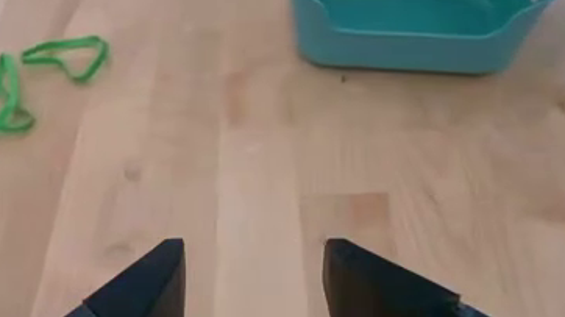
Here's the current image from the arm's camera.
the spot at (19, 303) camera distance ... 9.6 in
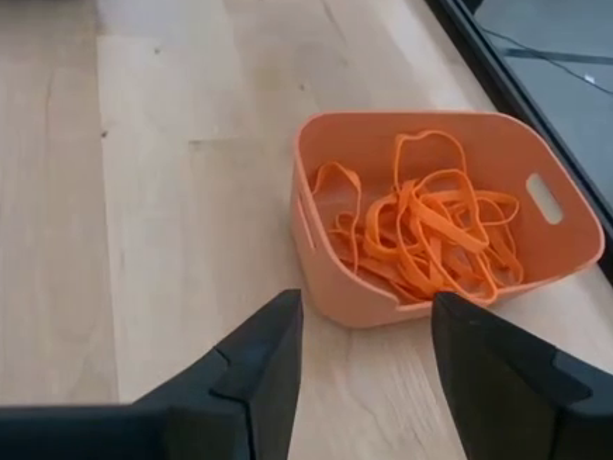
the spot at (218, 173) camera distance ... 10.5 in
